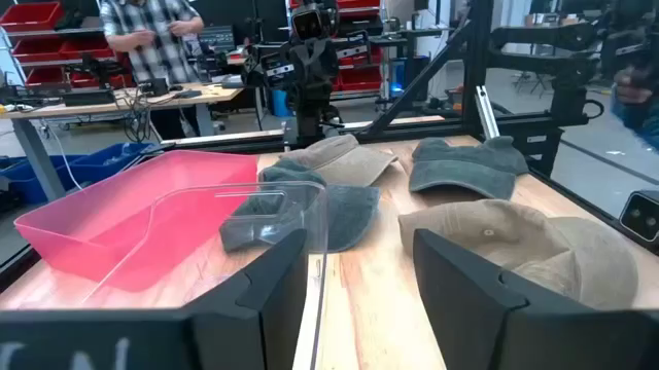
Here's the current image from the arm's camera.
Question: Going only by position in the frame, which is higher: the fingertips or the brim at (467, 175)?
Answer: The brim at (467, 175) is higher in the frame.

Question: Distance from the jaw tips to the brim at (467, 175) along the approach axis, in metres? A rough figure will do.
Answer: That'd be 0.36 metres.

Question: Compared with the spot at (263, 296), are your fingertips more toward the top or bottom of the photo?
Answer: The fingertips are nearer the top of the photo than the spot at (263, 296).

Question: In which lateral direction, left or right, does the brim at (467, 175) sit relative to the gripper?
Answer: I'm going with right.

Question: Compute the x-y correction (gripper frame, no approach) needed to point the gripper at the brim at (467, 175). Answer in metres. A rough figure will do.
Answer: The gripper should go 0.18 metres right and 0.09 metres down.

